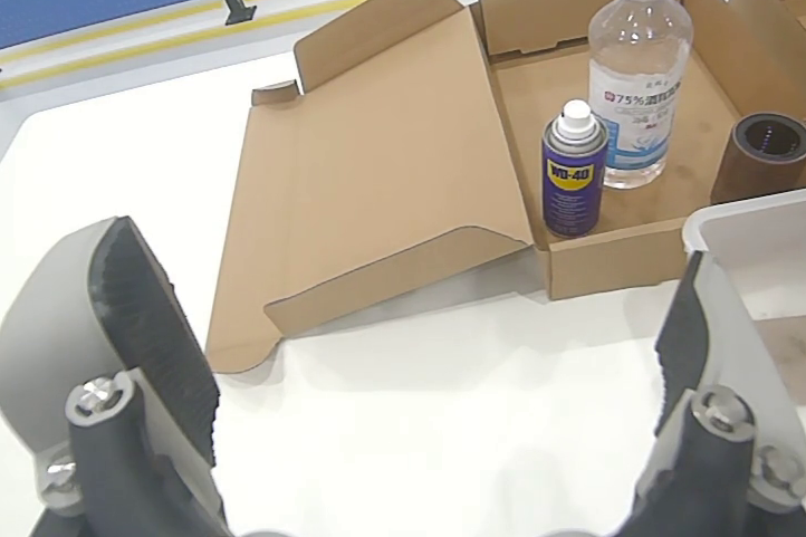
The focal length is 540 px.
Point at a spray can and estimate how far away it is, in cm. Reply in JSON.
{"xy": [573, 146], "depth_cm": 35.3}
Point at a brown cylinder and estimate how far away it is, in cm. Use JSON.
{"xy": [766, 154], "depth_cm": 37.4}
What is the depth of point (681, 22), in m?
0.344
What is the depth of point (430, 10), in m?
0.546
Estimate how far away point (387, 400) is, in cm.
37.2
